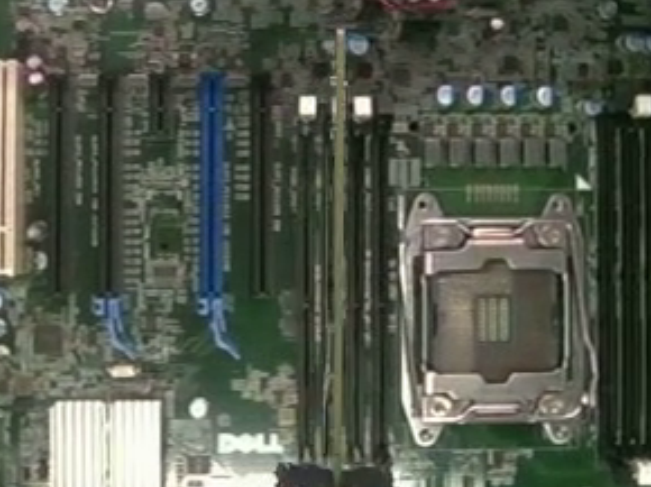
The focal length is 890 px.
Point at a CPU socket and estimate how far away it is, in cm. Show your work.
Pixel: (497, 342)
Opposite edges: (493, 218), (499, 423)
Apparent span = √((499 - 493)² + (423 - 218)²) = 205 px
Real span ≈ 8.3 cm
Depth = focal length × real span / apparent span = 890 × 8.3 / 205 = 36.0 cm
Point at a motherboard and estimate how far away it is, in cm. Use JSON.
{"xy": [252, 313], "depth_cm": 36.2}
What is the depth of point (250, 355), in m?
0.361
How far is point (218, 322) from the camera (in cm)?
34.6
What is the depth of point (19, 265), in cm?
35.1
